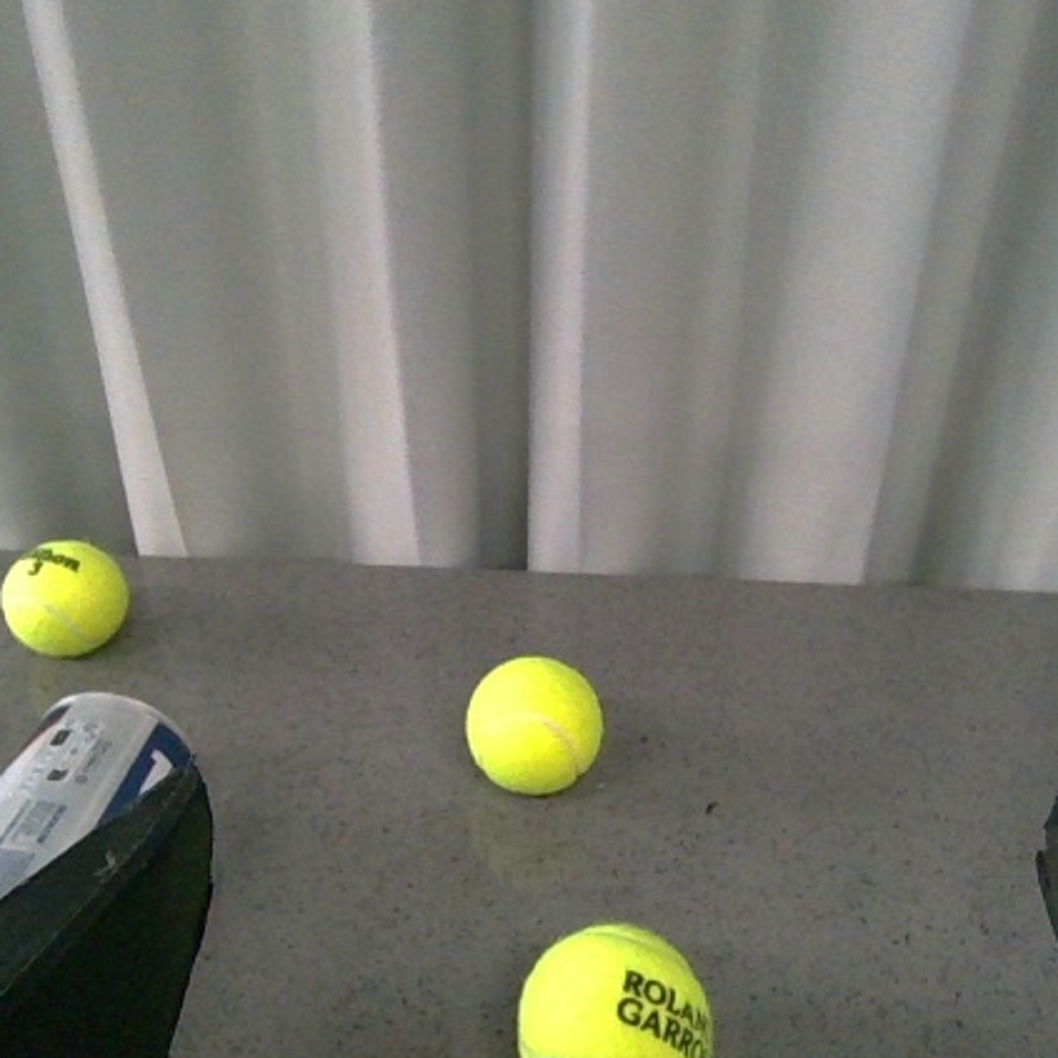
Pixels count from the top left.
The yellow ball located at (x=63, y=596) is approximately 2.7 in in width.
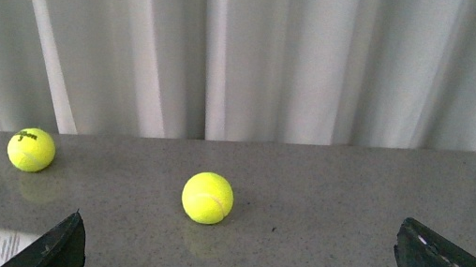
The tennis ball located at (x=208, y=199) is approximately 2.6 in in width.
